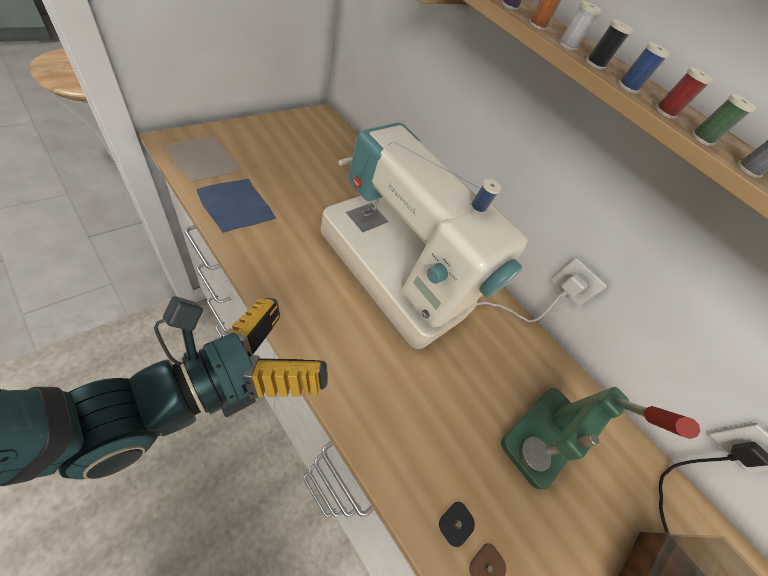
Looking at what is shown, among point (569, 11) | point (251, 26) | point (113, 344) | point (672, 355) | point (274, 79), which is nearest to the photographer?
point (569, 11)

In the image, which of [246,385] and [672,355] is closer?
[246,385]

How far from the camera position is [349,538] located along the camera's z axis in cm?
113.7

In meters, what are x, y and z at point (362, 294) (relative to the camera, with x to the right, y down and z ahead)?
(-0.049, 0.015, 0.782)

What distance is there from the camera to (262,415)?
138.1 centimetres

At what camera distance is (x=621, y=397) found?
1.961 ft

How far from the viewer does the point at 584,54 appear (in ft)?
1.676

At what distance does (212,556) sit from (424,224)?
1.277 metres

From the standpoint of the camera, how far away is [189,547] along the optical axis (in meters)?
1.115

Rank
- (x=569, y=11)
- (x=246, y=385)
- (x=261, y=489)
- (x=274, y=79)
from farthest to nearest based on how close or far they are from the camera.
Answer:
(x=261, y=489) → (x=274, y=79) → (x=569, y=11) → (x=246, y=385)

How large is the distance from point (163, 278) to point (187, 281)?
0.266 metres

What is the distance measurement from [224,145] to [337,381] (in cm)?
71.3

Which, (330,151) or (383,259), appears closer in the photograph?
(383,259)

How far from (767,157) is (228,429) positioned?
1557mm

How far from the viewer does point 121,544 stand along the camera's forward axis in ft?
3.540

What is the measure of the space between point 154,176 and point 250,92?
0.373m

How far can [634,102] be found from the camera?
0.454m

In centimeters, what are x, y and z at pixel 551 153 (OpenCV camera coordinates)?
(33.4, -26.8, 68.5)

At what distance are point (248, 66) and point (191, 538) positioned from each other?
146.2 cm

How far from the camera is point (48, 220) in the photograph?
1.597 m

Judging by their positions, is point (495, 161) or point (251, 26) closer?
point (495, 161)

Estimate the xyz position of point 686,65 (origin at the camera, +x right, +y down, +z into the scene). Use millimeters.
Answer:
(434, -320, 494)

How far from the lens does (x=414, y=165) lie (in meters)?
0.608
